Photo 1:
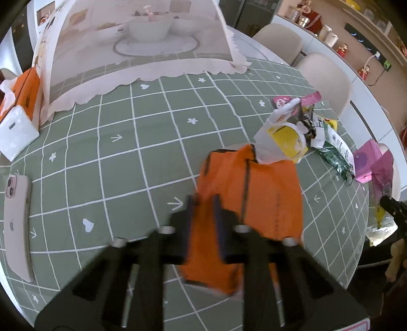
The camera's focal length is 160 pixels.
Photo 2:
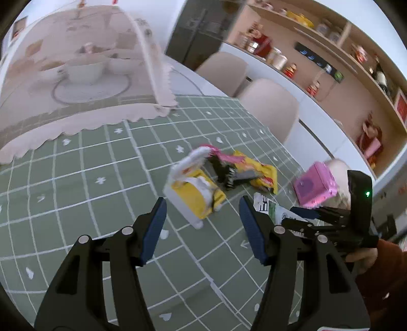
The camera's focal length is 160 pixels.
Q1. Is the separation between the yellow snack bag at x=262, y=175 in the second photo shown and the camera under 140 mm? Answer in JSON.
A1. {"answer": false}

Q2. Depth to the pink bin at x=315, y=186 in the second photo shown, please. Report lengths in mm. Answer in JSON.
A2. {"answer_mm": 274}

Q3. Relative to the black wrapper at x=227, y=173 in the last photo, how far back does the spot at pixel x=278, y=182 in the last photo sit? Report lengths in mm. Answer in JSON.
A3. {"answer_mm": 76}

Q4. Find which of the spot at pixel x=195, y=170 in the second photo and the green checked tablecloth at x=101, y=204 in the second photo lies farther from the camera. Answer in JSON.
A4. {"answer": "spot at pixel x=195, y=170 in the second photo"}

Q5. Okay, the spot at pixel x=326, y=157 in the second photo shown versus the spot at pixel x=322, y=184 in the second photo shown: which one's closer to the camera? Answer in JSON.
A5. {"answer": "spot at pixel x=322, y=184 in the second photo shown"}

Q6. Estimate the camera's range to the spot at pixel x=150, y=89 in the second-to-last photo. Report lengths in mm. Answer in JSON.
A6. {"answer_mm": 216}

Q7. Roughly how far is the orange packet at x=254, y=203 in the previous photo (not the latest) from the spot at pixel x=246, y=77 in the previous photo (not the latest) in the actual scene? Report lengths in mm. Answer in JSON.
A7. {"answer_mm": 281}

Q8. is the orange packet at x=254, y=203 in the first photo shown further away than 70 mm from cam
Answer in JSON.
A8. {"answer": true}

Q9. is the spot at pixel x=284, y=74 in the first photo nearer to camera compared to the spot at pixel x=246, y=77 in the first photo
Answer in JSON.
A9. {"answer": false}

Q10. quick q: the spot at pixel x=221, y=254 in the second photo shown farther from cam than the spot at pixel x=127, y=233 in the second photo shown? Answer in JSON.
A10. {"answer": true}

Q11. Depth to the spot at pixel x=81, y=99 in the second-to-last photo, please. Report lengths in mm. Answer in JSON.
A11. {"answer_mm": 182}

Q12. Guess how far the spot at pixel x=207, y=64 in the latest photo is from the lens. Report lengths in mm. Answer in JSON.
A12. {"answer_mm": 1033}

